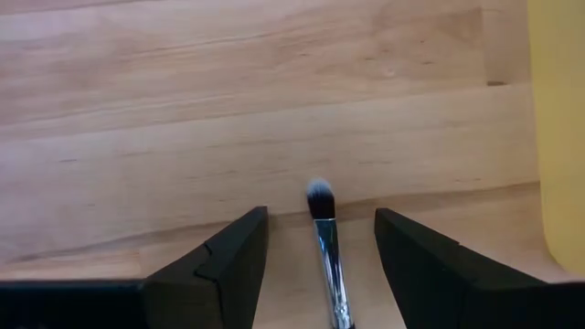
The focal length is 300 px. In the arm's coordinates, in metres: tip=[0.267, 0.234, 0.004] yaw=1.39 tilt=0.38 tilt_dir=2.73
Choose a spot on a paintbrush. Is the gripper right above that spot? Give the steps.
Paintbrush: at (326, 247)
Where the gripper would land: (322, 218)
Offset right in the image ≈ 0.000 m
Offset up in the image ≈ -0.009 m
Image right, in the arm's axes = (cos(yaw), sin(yaw)) = (cos(1.39), sin(1.39)) = (0.180, 0.984)
Image up, in the arm's axes = (-sin(yaw), cos(yaw)) = (-0.984, 0.180)
Move = offset right · image right + offset up · image up = 0.000 · (0.180, 0.984) + (-0.009) · (-0.984, 0.180) = (0.009, -0.002) m
Goal = tip + move = (0.267, 0.234) + (0.009, -0.002) = (0.276, 0.232) m
Length of the move = √(0.009² + (-0.002)²) = 0.009 m
Lined up (within 0.02 m)? 0.009 < 0.02, so yes
